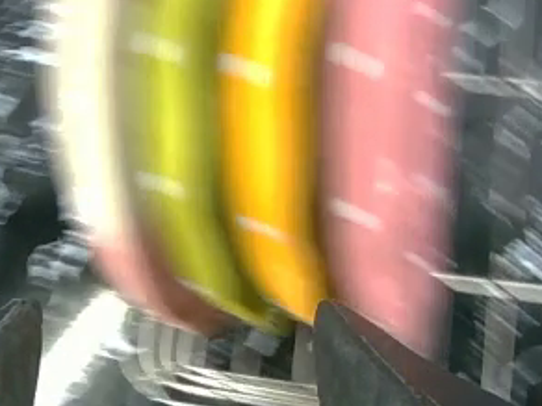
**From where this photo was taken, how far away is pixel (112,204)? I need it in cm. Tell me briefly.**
From the viewpoint of this photo, pixel (112,204) is 23.7 centimetres away.

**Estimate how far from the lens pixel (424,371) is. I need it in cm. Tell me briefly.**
Pixel (424,371) lies at roughly 10.6 centimetres from the camera.

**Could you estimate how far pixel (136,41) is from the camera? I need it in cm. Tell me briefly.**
Pixel (136,41) appears at a camera distance of 23.4 centimetres.

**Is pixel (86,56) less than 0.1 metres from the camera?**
No.

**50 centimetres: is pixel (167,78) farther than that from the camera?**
No.

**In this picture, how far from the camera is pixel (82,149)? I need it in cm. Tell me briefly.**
The camera sees pixel (82,149) at a depth of 23.3 centimetres.

